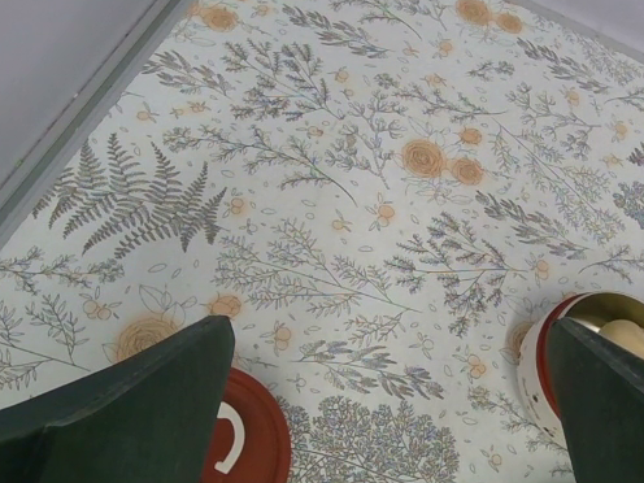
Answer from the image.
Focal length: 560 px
Which half of the photo should I crop off to keep the part of the cream-lidded bowl at pixel 596,308, right or left?
Left
A puck slides from the cream-lidded bowl at pixel 596,308 horizontally toward the left border of the image. Will it go over the image's central vertical line?
Yes
